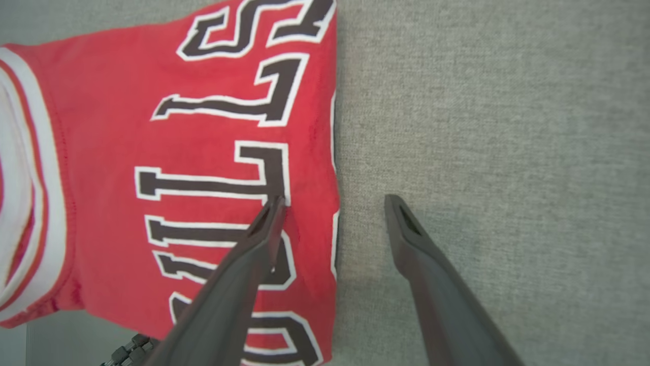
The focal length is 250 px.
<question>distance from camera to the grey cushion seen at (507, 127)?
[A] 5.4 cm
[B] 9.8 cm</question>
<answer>B</answer>
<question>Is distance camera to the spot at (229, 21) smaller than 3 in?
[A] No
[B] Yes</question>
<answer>A</answer>
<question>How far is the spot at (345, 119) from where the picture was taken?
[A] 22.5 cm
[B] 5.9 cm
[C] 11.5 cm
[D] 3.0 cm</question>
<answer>C</answer>
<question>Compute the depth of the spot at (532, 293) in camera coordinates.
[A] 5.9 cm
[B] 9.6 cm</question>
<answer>B</answer>
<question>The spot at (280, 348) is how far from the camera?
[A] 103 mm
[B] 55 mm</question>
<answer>A</answer>
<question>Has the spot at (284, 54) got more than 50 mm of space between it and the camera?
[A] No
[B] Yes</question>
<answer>B</answer>
